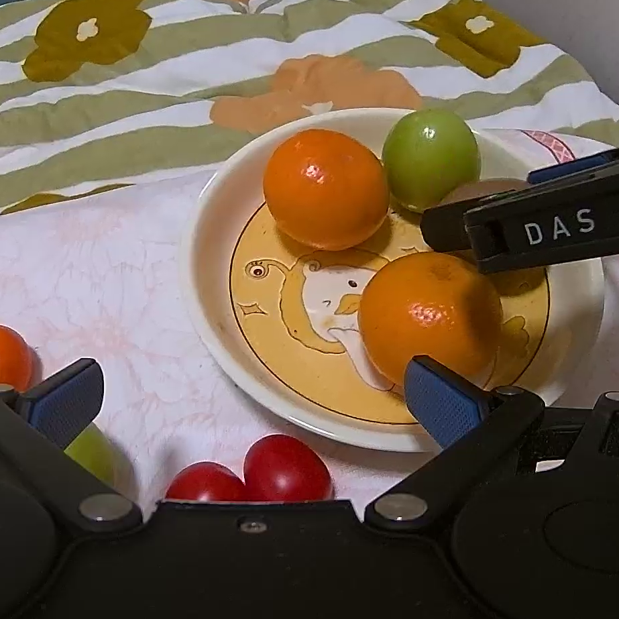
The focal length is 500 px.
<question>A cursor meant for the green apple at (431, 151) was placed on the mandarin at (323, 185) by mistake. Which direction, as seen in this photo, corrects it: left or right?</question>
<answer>right</answer>
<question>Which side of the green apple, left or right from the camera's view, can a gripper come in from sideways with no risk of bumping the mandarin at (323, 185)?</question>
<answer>right</answer>
